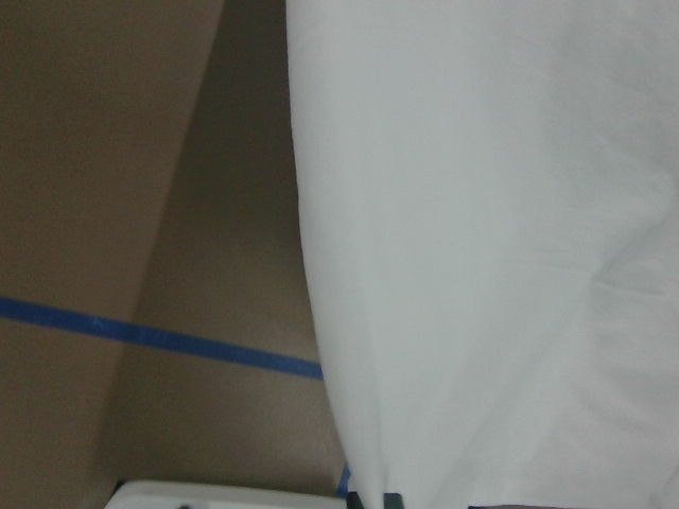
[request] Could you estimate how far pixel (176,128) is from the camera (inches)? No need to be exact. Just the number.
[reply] 9
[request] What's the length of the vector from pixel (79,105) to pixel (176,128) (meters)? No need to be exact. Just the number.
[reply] 0.04
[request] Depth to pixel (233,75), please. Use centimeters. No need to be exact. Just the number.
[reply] 23
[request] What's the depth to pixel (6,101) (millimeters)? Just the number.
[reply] 206
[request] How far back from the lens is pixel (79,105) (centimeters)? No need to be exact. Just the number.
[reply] 21
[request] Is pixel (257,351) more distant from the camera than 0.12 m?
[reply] yes
